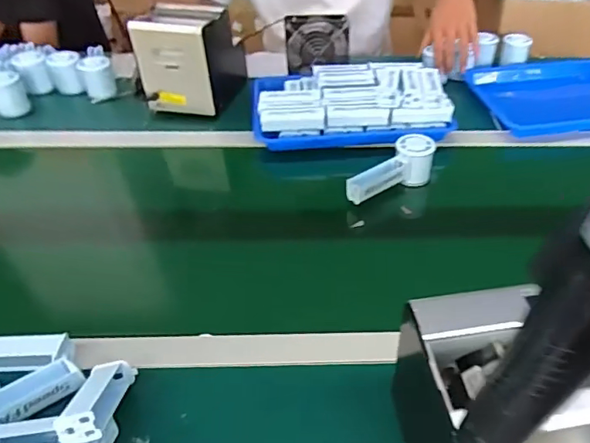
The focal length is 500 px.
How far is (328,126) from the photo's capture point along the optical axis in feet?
2.795

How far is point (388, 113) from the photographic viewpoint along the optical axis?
84.2 centimetres

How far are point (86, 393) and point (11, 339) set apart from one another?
19.3cm

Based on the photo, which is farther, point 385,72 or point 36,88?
point 36,88

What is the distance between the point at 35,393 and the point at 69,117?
701mm

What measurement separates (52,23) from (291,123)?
82.9 cm

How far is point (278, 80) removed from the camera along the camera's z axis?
1.010 meters

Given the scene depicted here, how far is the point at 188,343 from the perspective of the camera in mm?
579

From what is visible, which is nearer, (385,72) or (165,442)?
(165,442)

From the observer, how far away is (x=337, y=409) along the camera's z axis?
46.0 cm

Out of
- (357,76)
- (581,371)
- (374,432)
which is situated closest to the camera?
(581,371)

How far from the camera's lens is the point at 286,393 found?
483mm

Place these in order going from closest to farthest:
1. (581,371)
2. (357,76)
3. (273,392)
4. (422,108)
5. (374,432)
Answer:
(581,371), (374,432), (273,392), (422,108), (357,76)

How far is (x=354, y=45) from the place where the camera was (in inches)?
52.05

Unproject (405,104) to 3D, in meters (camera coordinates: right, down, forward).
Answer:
(0.182, -0.184, 0.836)

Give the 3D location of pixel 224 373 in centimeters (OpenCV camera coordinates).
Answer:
(-7.1, 15.7, 51.1)

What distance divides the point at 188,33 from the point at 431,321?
26.58 inches

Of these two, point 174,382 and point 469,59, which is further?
point 469,59

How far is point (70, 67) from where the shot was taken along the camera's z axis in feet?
3.337

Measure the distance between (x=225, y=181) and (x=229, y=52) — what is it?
23.1 cm

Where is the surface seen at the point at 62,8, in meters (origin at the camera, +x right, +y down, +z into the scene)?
(-0.546, -0.495, 1.394)

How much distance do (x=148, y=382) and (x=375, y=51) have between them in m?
1.096

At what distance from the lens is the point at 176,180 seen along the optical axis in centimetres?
108.4
